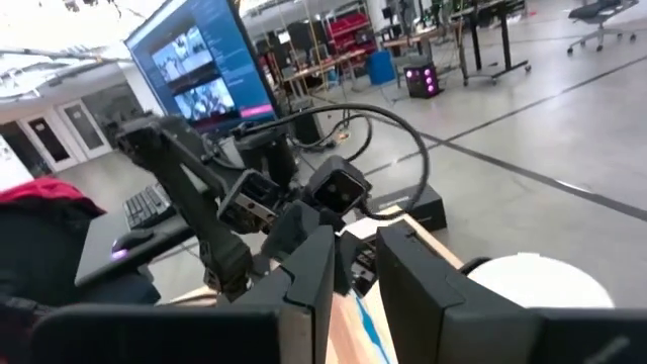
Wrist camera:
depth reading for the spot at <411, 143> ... 12 feet.
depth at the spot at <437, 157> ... 10 feet.
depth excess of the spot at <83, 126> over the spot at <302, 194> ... 16 feet.
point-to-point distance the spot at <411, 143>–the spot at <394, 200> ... 5 feet.
